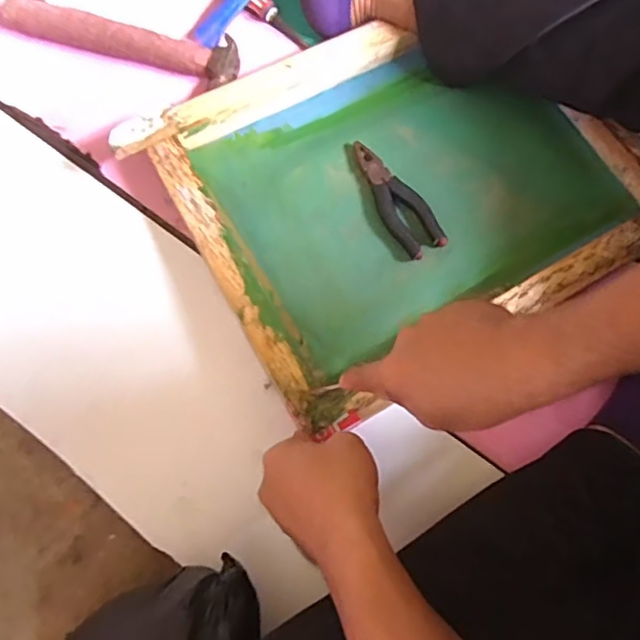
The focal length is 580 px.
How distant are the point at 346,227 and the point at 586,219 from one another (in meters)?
0.25

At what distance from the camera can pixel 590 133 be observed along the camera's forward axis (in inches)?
24.79

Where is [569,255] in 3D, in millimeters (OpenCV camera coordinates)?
(242, -63, 562)

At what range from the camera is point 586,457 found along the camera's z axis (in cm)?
48.5

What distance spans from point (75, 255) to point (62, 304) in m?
0.05

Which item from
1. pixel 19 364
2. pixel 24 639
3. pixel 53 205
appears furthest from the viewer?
pixel 53 205

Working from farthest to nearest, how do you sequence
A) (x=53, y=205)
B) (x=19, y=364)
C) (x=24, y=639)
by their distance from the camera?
(x=53, y=205) > (x=19, y=364) > (x=24, y=639)

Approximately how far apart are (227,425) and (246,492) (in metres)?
0.06

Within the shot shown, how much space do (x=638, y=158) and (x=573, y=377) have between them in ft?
1.18

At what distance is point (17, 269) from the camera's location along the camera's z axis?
0.58 metres

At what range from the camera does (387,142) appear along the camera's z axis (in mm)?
624

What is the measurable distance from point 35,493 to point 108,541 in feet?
0.26

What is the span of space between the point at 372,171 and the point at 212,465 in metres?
0.34

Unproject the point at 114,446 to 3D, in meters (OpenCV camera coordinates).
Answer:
(-0.185, 0.114, 0.524)

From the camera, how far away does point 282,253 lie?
0.58 meters

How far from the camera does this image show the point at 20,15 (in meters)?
0.62

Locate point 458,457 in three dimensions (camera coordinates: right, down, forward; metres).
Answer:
(0.128, 0.128, 0.540)

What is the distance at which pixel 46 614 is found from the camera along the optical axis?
0.49 metres

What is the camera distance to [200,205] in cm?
56.7

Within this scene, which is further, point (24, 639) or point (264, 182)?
point (264, 182)

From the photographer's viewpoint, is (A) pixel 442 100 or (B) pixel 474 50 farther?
(A) pixel 442 100

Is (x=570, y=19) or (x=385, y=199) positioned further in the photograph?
(x=385, y=199)

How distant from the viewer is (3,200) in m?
0.60
